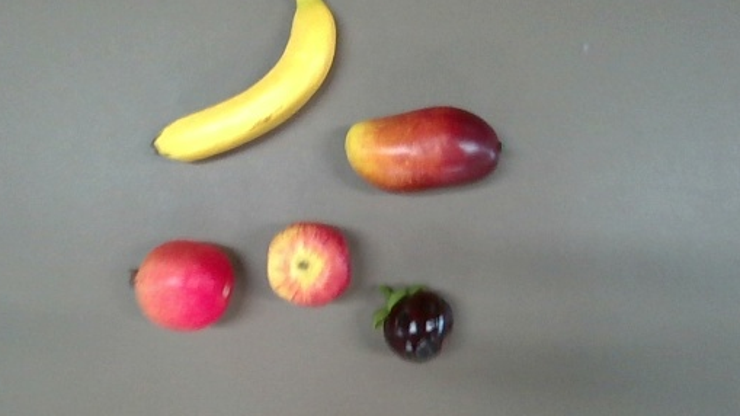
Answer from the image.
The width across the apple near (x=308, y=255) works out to 6.5 centimetres.
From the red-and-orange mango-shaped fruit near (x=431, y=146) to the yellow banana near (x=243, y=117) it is 15.2 centimetres.
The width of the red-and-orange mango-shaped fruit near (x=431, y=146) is 6.0 centimetres.
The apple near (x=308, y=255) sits 43.8 centimetres from the camera.
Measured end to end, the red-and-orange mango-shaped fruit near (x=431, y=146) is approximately 11.6 centimetres.
